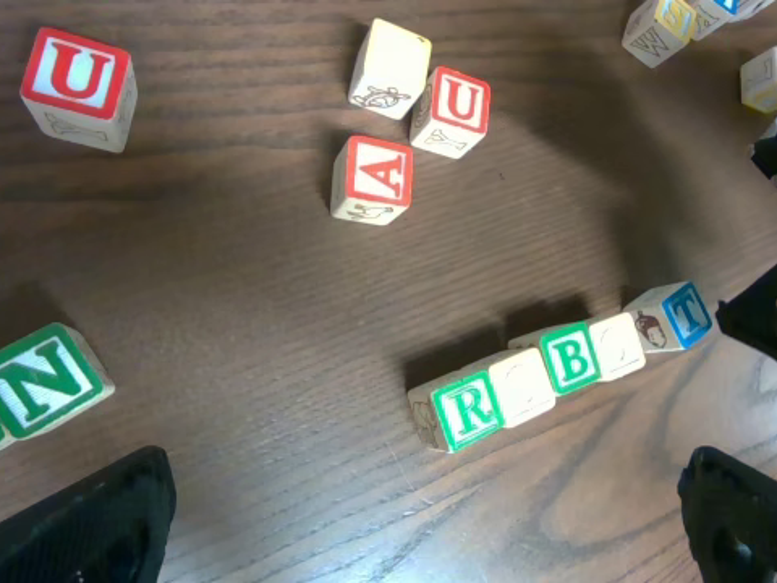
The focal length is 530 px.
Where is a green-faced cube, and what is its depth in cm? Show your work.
Pixel: (39, 381)
Endpoints: (18, 340), (64, 421)
Apparent size = √((64 − 18)² + (421 − 340)²) = 93 px
Physical size ≈ 3.1 cm
Depth = focal length × physical size ÷ apparent size = 530 × 3.1 ÷ 93 = 17.7 cm
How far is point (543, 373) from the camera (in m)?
0.249
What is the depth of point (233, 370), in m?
0.226
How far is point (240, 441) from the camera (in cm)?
22.3
